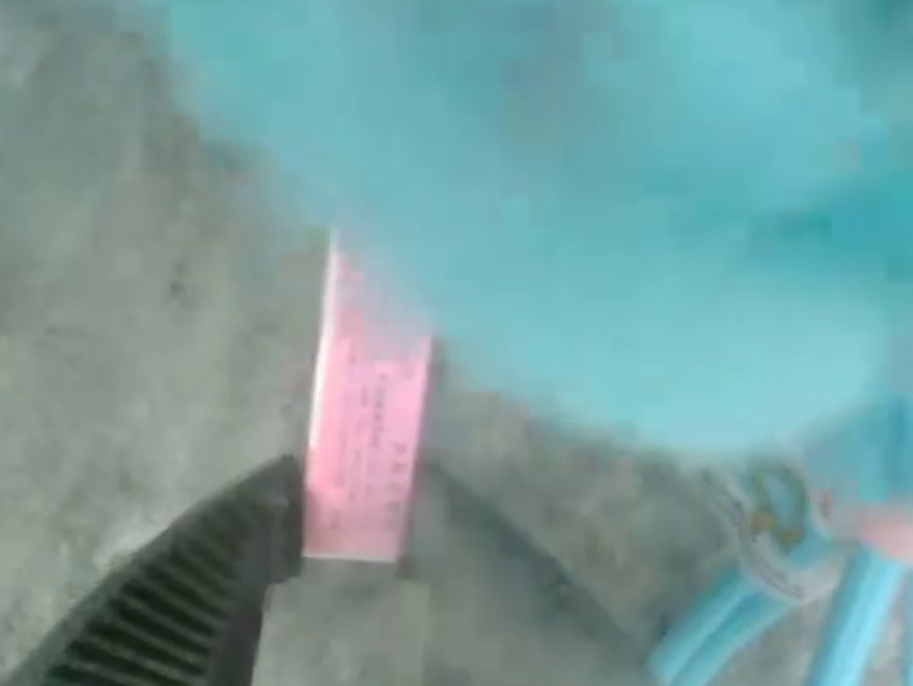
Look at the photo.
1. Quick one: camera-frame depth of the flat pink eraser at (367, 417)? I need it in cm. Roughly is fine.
Approx. 12 centimetres.
